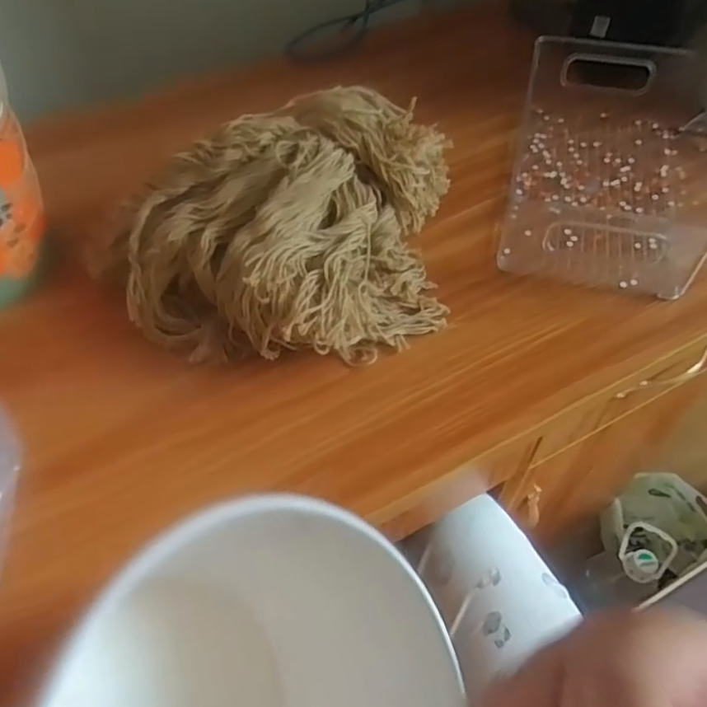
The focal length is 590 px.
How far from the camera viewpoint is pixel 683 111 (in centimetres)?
58.7

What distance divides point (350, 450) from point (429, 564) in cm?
21.4

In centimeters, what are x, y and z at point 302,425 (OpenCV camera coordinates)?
(-3.5, 4.9, 40.5)

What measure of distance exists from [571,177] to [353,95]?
0.231 meters

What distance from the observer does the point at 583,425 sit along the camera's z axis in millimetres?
572

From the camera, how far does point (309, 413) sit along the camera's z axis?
41.0cm

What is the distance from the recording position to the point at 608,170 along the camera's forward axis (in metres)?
0.556

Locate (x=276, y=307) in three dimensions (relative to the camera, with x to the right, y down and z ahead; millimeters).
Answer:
(-51, -30, 393)

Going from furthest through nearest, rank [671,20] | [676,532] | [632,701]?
[676,532] > [671,20] > [632,701]

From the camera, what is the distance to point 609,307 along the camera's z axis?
45.9cm

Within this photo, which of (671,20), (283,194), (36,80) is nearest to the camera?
(283,194)

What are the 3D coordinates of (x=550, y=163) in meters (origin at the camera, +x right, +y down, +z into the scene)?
(0.186, -0.180, 0.560)

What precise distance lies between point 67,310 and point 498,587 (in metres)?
0.447

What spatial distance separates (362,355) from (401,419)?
58mm

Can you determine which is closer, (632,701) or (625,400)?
(632,701)

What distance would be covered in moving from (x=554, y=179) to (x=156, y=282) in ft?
1.202

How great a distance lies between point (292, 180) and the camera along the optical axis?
1.360ft

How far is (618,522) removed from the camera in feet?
3.132

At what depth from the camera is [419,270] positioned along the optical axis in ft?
1.539

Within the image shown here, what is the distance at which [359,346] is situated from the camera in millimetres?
434

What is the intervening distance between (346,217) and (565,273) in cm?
19.1

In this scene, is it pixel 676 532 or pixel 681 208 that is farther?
pixel 676 532

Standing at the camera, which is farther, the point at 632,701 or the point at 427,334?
the point at 427,334
